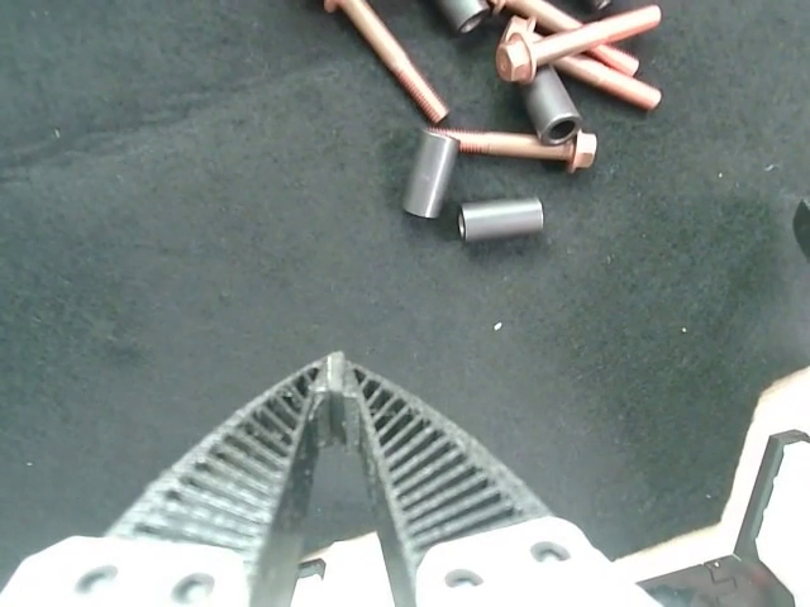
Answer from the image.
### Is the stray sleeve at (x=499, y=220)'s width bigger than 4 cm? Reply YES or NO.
NO.

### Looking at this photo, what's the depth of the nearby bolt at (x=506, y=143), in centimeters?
24.4 cm.

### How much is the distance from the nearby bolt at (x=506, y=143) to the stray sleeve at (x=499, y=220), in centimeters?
3.3 cm.

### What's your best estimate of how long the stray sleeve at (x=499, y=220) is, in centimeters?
3.7 cm.

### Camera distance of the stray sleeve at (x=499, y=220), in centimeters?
24.3 cm.

